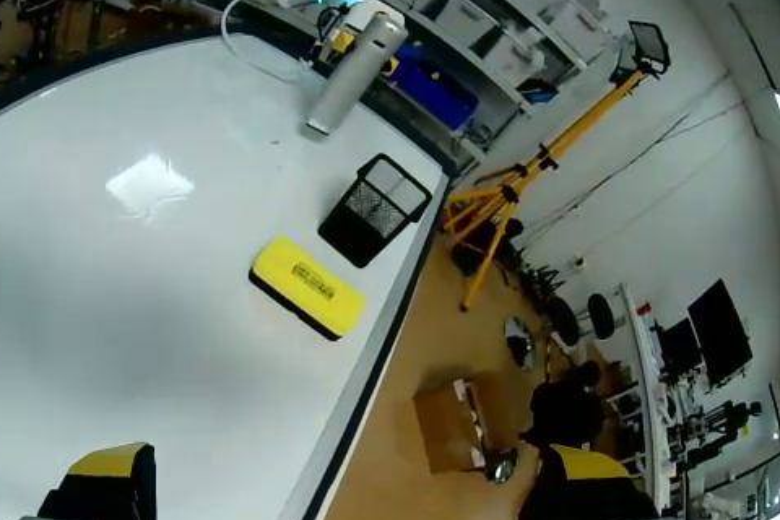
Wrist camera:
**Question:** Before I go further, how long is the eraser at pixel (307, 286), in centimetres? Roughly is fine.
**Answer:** 11 centimetres

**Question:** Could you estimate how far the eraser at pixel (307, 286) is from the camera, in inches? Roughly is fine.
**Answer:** 12 inches

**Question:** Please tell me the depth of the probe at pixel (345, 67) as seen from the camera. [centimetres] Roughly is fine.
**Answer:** 36 centimetres

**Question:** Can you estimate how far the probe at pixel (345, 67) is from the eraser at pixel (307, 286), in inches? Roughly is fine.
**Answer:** 11 inches

